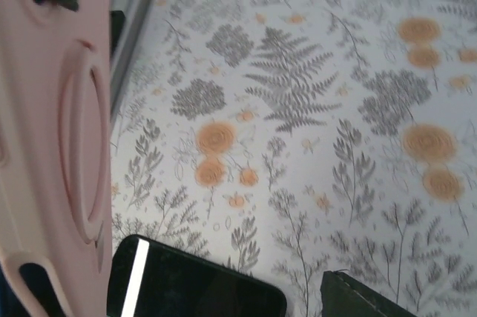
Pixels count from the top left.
Input: The phone @ (x=203, y=310) is fixed. To meet it, should the pink case @ (x=18, y=51) go farther from the camera or closer to the camera? Reply with one of those two words.
Output: farther
Input: Judging by the photo, is the pink case @ (x=18, y=51) more to the left or more to the right than the phone @ (x=203, y=310)?
Output: left
Input: Which vertical direction in the image leads the gripper toward the pink case @ (x=18, y=51)?
Output: up
Input: On the screen, to get to the pink case @ (x=18, y=51), which vertical direction does the phone @ (x=203, y=310) need to take?
Output: up
